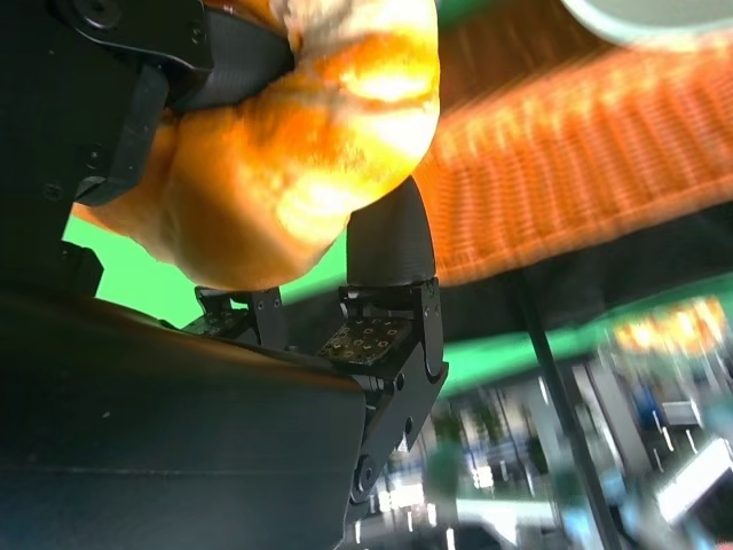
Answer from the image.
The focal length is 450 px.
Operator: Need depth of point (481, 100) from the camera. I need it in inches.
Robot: around 8.2 inches
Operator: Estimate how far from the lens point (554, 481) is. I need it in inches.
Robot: around 49.8 inches
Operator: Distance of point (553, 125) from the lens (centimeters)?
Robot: around 32.0 centimeters
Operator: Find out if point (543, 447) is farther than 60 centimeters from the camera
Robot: yes
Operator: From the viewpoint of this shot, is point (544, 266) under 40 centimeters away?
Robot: no
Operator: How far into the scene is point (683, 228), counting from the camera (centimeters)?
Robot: around 77.2 centimeters
